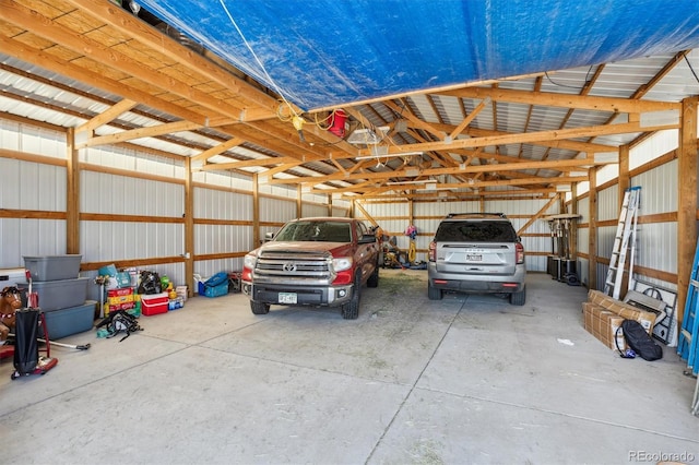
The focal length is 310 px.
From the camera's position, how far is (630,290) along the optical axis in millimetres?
5305

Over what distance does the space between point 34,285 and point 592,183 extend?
1175cm

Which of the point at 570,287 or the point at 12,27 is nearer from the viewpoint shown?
the point at 12,27

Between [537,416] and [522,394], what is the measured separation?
1.17ft

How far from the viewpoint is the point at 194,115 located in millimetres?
4703

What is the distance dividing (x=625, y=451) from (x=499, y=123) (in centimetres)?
647

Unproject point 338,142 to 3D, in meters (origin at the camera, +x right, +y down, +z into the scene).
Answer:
(-0.21, -1.66, 5.72)

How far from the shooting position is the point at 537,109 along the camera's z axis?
5.70 meters

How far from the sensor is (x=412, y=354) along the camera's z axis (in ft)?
12.7

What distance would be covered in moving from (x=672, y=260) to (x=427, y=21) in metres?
5.17

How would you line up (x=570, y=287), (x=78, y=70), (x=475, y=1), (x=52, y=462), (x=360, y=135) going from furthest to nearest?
(x=570, y=287) → (x=360, y=135) → (x=78, y=70) → (x=52, y=462) → (x=475, y=1)

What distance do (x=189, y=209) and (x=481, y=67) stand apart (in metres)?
7.35

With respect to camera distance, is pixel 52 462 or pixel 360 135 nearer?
pixel 52 462

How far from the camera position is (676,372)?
3336mm

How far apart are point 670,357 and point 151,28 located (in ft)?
21.5

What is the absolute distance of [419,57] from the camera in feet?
6.91

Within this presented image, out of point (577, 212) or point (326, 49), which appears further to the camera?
point (577, 212)

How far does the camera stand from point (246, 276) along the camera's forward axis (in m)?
5.24

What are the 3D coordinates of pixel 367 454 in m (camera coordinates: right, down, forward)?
(0.12, 1.48, 2.08)

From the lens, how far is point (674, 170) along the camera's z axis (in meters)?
4.44

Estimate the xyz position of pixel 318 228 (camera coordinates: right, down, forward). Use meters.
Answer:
(-0.63, -0.08, 6.25)

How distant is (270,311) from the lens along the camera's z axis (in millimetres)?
5938

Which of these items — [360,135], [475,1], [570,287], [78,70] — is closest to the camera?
[475,1]
